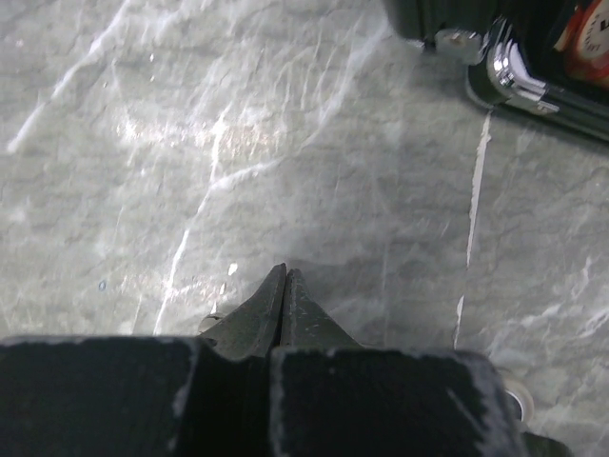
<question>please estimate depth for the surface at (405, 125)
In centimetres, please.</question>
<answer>15.0 centimetres</answer>
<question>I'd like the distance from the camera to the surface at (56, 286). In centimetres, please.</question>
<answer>16.0 centimetres</answer>
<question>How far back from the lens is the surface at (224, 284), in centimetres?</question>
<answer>16.0 centimetres</answer>
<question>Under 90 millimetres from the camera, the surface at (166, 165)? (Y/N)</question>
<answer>N</answer>
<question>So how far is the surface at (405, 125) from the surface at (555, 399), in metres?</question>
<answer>0.144 metres</answer>
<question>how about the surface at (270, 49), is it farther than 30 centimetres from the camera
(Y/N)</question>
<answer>N</answer>
